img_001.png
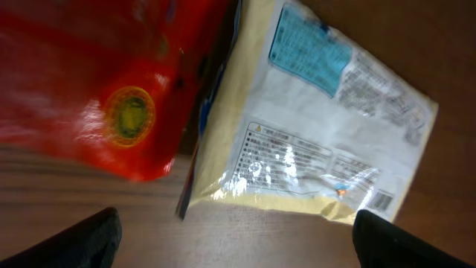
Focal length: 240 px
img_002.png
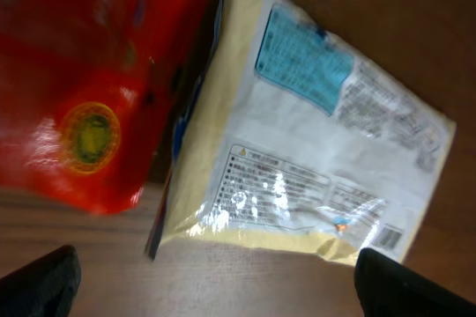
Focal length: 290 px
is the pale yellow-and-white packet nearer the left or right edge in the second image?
Right
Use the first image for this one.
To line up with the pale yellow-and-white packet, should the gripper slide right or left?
Right
